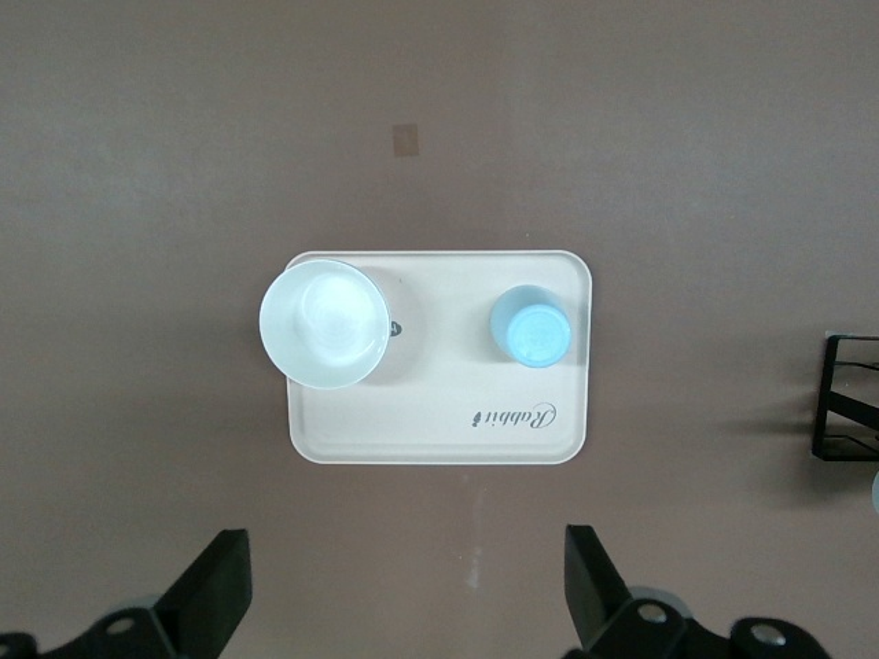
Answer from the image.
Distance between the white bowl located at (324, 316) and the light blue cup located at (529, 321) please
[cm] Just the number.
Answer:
20.3
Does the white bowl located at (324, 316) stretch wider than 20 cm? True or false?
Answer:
false
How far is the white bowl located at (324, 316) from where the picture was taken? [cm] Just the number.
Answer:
52.4
